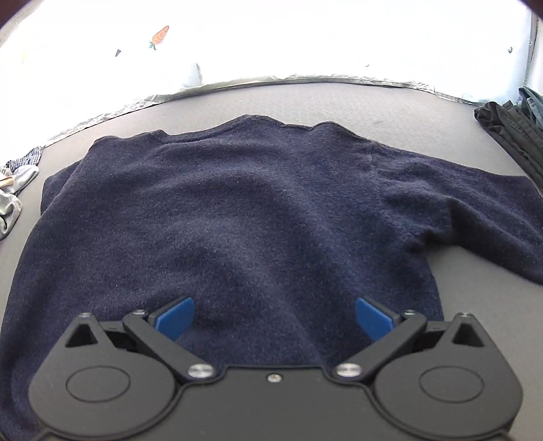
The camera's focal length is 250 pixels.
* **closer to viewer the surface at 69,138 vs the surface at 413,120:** surface at 413,120
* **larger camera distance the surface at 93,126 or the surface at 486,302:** surface at 93,126
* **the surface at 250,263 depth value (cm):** 20.3
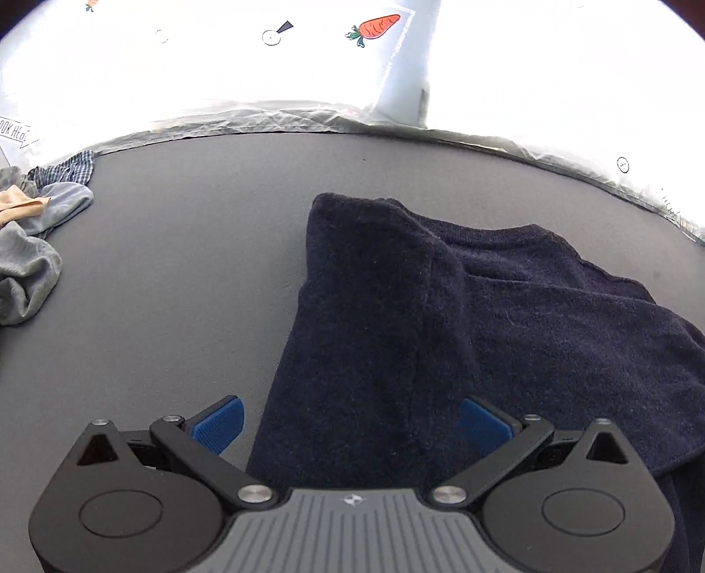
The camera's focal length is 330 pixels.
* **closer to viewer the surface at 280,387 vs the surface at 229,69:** surface at 280,387
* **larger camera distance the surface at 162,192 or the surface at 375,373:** surface at 162,192
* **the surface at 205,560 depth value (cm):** 4.0
